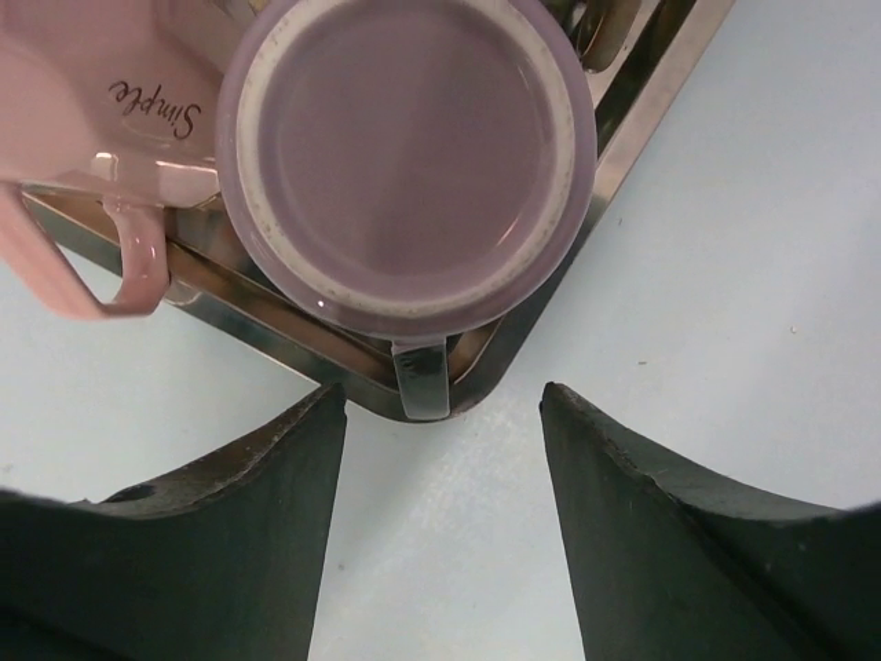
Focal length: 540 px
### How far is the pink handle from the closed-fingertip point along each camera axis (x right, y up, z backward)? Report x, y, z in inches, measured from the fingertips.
(-3.9, 1.5, 0.9)

